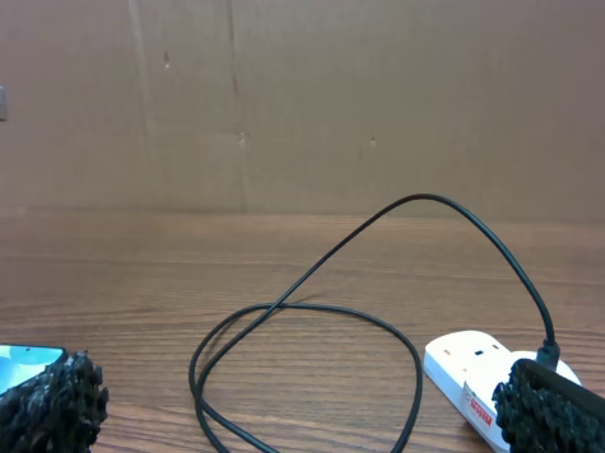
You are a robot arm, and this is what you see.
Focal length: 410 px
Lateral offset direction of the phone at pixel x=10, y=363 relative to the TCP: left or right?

Left

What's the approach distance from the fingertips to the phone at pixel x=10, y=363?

Approximately 0.196 metres

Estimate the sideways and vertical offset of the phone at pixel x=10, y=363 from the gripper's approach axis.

0.256 metres to the left, then 0.180 metres down

